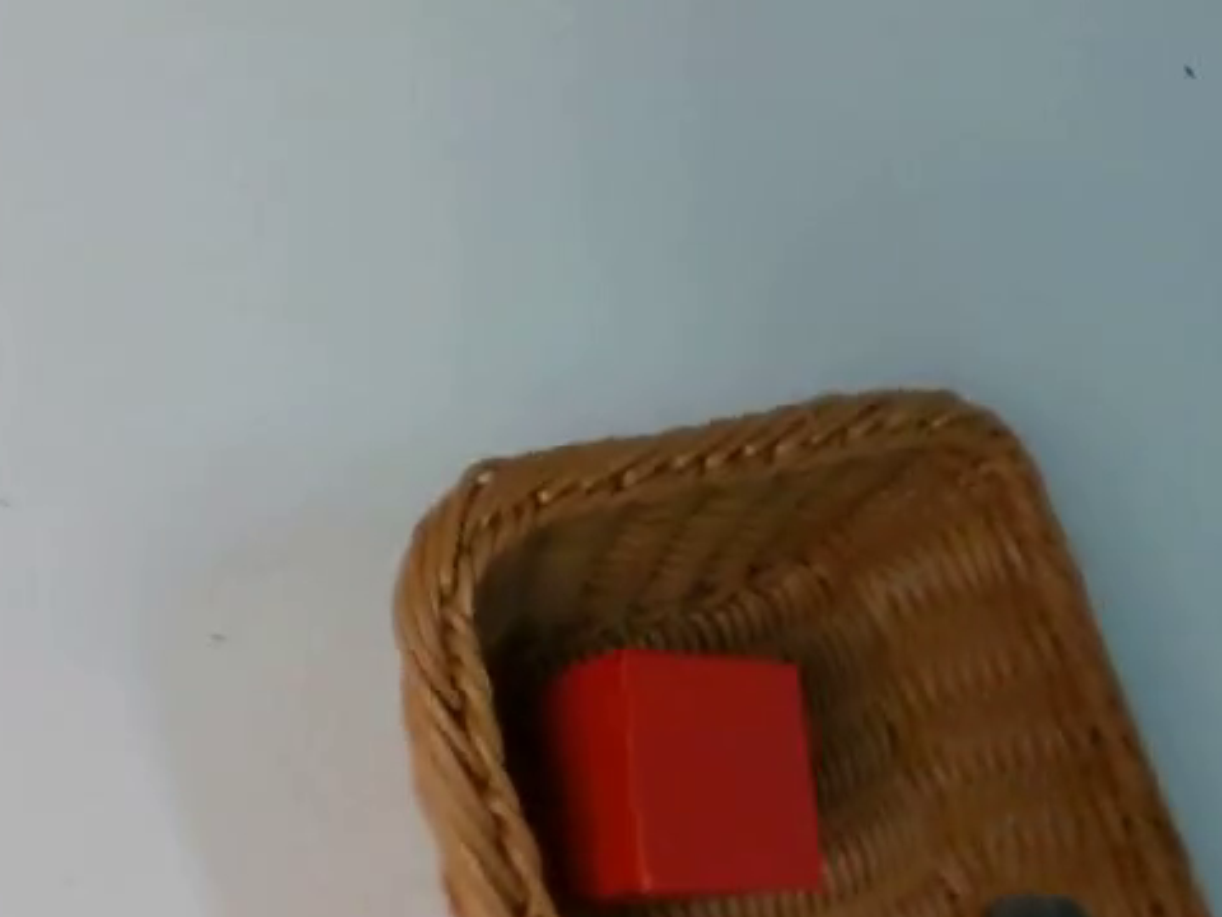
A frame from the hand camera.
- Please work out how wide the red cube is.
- 6.0 centimetres
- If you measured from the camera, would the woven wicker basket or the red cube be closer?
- the red cube
